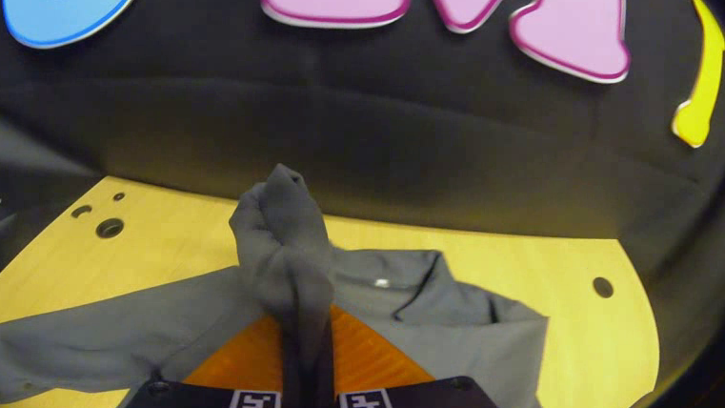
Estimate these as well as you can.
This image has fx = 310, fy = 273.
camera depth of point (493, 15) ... 20 cm
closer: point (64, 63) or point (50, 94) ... point (64, 63)
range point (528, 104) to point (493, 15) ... 12 cm
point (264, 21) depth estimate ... 22 cm
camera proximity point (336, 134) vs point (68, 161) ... point (336, 134)
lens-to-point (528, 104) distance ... 28 cm
